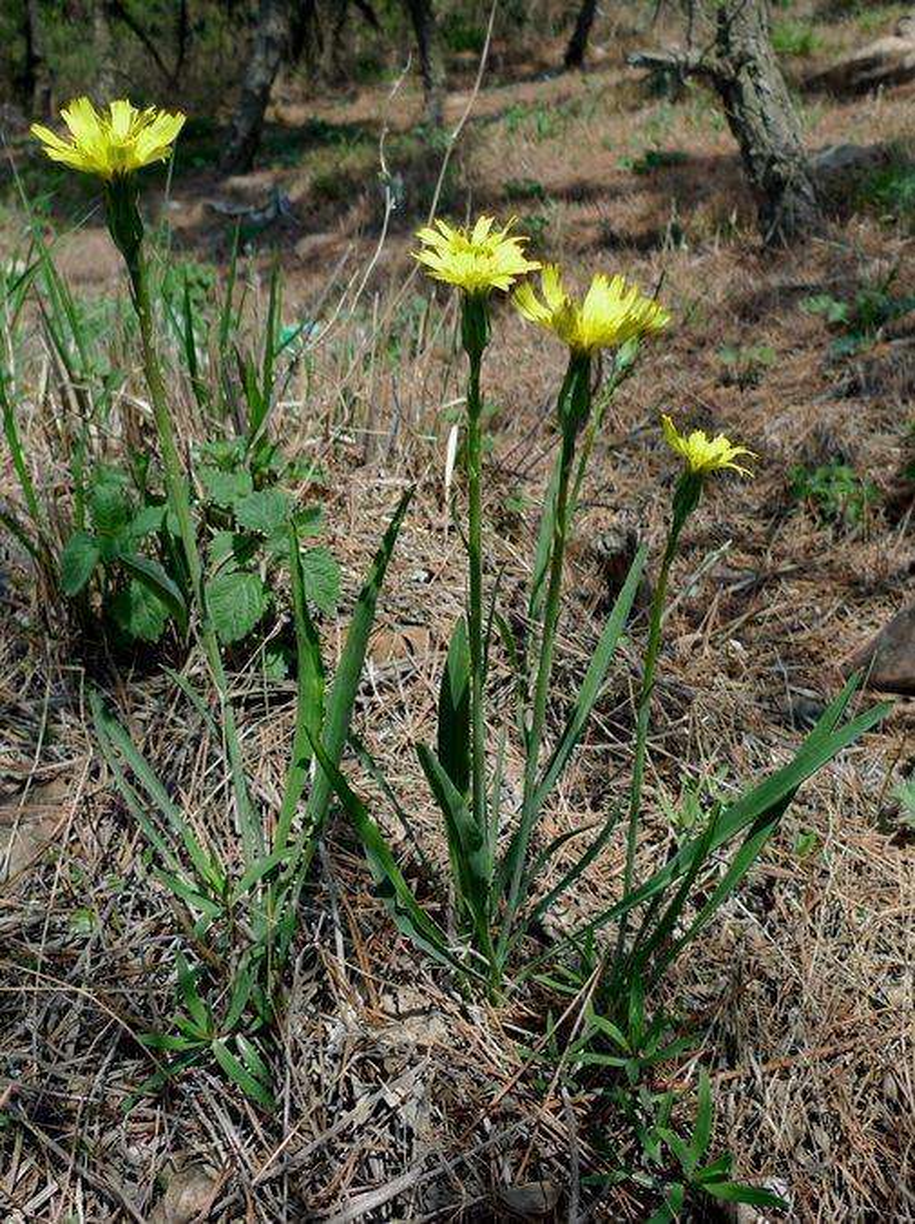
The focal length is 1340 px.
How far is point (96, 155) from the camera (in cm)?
34.5
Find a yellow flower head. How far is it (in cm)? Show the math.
Position in the image: (593, 312)
Edge pixels: (515, 301), (669, 320)
Apparent size = √((669 - 515)² + (320 - 301)²) = 155 px
Actual size ≈ 4.0 cm
Depth = focal length · actual size / apparent size = 1340 · 4.0 / 155 = 34.6 cm
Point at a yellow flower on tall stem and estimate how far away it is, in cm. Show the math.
Position in the image: (118, 174)
Edge pixels: (102, 109), (249, 860)
Apparent size = √((249 - 102)² + (860 - 109)²) = 765 px
Actual size ≈ 20.1 cm
Depth = focal length · actual size / apparent size = 1340 · 20.1 / 765 = 35.2 cm
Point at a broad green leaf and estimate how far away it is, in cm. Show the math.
Position in the image: (462, 842)
Edge pixels: (424, 744), (488, 936)
Apparent size = √((488 - 424)² + (936 - 744)²) = 202 px
Actual size ≈ 6.4 cm
Depth = focal length · actual size / apparent size = 1340 · 6.4 / 202 = 42.5 cm
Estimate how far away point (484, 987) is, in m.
0.45
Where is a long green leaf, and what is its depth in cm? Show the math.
Position in the image: (747, 807)
Edge pixels: (519, 978), (888, 702)
Apparent size = √((888 - 519)² + (978 - 702)²) = 461 px
Actual size ≈ 13.6 cm
Depth = focal length · actual size / apparent size = 1340 · 13.6 / 461 = 39.5 cm
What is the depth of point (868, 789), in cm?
55.1
